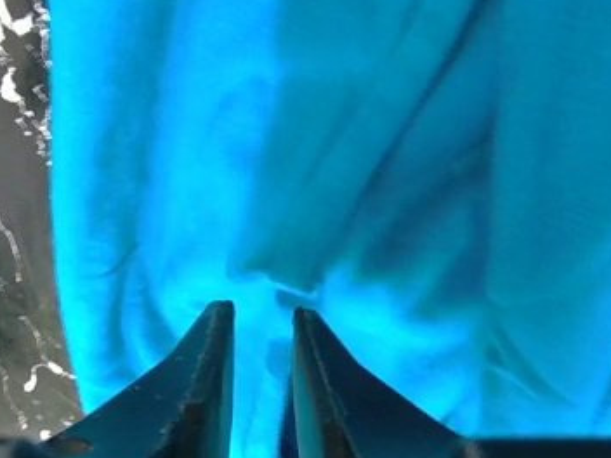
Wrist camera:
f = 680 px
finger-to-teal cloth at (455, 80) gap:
0.07 m
